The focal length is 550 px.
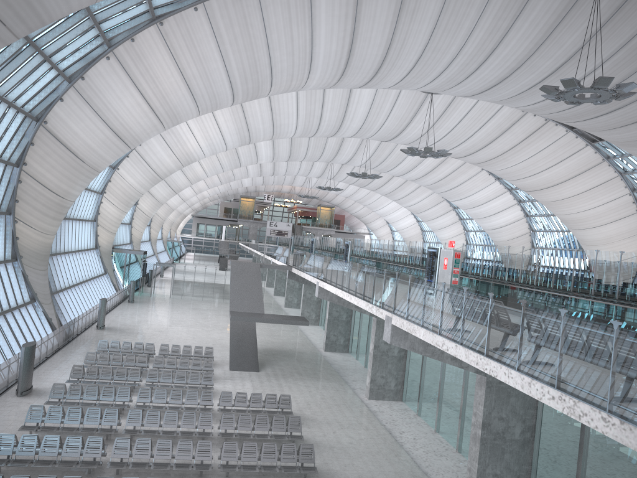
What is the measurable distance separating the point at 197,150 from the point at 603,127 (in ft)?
100

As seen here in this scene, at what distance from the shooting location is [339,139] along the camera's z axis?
63.3m

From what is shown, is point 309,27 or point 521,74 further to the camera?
point 521,74

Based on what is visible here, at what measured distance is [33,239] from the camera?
90.7ft

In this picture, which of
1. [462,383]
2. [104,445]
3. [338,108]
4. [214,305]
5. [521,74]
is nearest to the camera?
[104,445]

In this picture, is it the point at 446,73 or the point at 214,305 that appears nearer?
the point at 446,73

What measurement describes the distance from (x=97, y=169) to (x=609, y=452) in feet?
86.1

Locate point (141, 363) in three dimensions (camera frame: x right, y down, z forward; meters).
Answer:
(-7.70, 5.40, 24.00)

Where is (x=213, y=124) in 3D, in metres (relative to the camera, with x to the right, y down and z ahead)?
(-8.35, -9.08, 43.67)

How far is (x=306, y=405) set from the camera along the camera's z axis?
22.2 m

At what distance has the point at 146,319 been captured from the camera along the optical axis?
126 feet

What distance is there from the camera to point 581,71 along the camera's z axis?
30358 mm

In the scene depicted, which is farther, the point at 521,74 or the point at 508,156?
the point at 508,156

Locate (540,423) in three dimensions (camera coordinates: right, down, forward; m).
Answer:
(5.89, 4.89, 14.62)

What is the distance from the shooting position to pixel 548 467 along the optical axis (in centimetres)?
1413

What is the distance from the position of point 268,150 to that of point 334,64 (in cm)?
3551

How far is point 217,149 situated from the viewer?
4762 centimetres

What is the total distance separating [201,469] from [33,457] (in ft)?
15.4

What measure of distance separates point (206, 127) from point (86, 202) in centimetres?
1072

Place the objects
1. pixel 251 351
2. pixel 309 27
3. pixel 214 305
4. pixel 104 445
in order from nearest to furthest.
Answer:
pixel 104 445 → pixel 309 27 → pixel 251 351 → pixel 214 305

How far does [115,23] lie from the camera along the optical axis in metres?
21.6

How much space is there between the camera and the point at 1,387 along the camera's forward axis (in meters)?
20.3

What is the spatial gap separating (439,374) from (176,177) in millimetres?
47979
